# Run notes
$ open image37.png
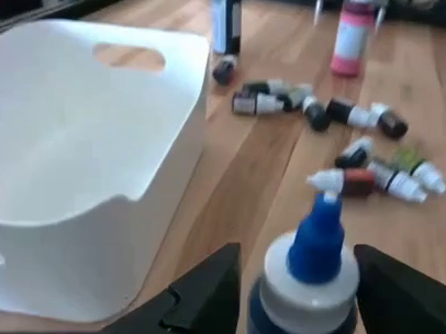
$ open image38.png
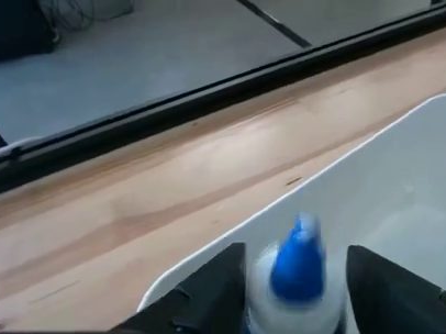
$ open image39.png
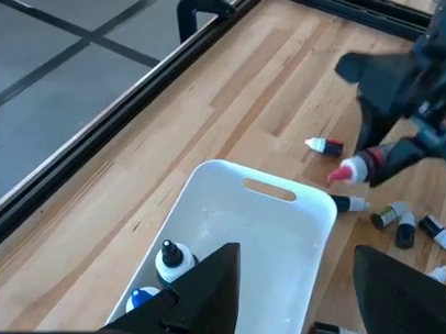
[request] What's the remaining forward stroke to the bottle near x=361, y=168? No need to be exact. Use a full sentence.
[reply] Only counting the approach direction, the bottle near x=361, y=168 is forward of the fingertip plane by 0.26 m.
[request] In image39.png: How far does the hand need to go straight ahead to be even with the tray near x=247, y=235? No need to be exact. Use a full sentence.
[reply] The gripper's remaining advance to be level with the tray near x=247, y=235 is 0.26 m.
